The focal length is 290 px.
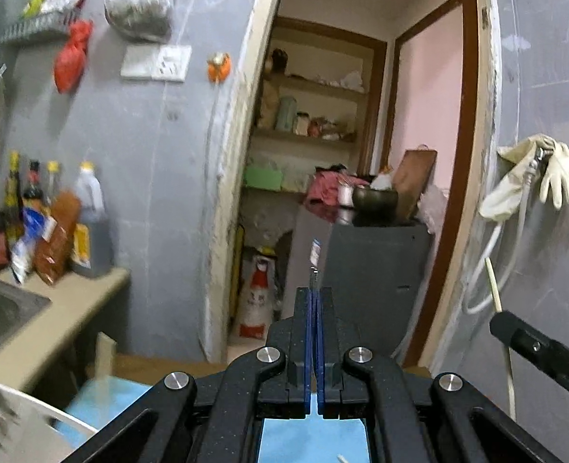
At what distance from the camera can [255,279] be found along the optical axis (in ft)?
5.58

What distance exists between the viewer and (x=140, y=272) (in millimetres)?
676

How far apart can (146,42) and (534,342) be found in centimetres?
82.9

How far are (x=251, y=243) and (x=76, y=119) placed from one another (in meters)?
1.47

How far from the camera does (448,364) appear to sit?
0.85 m

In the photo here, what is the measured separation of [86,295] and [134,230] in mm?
209

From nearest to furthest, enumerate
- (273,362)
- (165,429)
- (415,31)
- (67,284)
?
(165,429)
(273,362)
(67,284)
(415,31)

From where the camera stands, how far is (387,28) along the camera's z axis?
5.592ft

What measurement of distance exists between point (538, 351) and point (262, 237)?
1.89 m

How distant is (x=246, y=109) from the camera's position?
2.115 ft

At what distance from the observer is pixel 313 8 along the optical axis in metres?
1.64

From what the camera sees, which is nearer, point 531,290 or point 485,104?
point 531,290

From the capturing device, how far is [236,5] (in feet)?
1.83

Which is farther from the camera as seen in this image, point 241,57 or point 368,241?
point 368,241

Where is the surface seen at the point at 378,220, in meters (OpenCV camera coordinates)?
(0.404, -0.046, 1.219)

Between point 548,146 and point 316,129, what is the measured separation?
157.6 centimetres

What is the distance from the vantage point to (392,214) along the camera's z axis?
4.248 ft

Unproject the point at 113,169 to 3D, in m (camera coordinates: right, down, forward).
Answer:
(-0.420, -0.144, 0.615)

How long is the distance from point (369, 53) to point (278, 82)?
2.376 ft

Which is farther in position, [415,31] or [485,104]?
[415,31]

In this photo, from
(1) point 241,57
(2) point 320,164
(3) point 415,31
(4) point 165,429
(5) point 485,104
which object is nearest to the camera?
(4) point 165,429

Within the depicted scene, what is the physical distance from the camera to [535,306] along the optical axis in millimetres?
578

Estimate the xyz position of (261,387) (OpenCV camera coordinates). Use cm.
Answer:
(-0.7, 4.3, 7.3)
